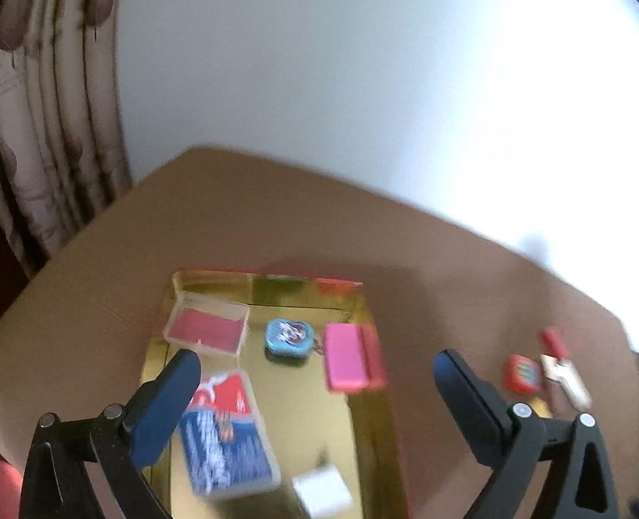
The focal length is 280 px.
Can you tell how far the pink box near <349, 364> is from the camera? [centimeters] 23.9
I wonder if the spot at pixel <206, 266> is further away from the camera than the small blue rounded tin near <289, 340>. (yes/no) yes
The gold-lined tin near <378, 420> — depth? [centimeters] 21.0
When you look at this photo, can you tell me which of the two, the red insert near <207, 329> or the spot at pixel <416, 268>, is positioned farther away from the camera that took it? spot at pixel <416, 268>
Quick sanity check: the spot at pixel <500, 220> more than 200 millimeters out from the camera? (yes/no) yes
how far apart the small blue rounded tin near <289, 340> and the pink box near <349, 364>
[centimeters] 5.9
